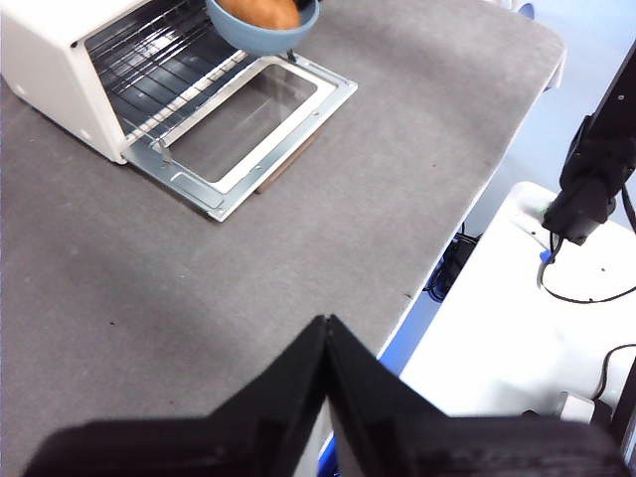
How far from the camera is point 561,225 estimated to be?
55.8 centimetres

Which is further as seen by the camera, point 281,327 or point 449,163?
point 449,163

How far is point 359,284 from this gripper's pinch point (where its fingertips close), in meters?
0.411

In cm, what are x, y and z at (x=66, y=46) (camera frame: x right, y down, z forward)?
(-23.5, -17.5, 41.1)

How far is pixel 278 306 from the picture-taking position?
0.510 m

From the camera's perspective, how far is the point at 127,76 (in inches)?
23.73

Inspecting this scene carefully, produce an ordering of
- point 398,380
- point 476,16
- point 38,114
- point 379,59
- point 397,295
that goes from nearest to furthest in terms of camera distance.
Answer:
point 398,380
point 397,295
point 38,114
point 379,59
point 476,16

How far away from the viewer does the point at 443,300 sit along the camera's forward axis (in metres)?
0.530

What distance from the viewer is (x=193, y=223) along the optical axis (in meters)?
0.558

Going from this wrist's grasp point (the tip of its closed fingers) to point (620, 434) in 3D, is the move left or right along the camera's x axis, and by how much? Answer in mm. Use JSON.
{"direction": "right", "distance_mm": 264}

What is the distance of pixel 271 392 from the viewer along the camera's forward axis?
0.087 m

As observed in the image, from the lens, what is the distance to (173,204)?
1.867 ft

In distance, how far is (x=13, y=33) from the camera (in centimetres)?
44.8

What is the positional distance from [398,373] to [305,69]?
438 millimetres

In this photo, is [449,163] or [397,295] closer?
[397,295]

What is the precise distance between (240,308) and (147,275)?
0.376 feet

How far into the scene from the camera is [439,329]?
1.664 feet

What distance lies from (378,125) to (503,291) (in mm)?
296

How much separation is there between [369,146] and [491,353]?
320mm

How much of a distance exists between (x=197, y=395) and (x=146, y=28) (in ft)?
1.723

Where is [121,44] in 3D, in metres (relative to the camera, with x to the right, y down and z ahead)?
(-0.286, -0.274, 0.637)

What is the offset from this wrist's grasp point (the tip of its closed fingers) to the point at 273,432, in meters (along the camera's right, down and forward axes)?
(-0.008, -0.002, -0.058)

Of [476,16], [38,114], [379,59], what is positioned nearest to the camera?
[38,114]

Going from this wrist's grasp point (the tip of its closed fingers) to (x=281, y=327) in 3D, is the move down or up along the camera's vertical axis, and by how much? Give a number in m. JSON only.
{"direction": "down", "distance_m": 0.068}

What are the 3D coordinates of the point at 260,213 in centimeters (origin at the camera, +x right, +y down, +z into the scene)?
(-8.2, -3.3, 57.3)

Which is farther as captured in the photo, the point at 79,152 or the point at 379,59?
the point at 379,59

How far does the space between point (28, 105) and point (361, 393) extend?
2.369 ft
